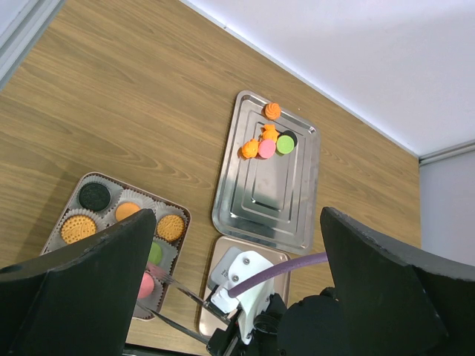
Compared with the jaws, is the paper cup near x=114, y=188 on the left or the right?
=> left
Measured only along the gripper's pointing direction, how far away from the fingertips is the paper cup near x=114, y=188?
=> 215 millimeters
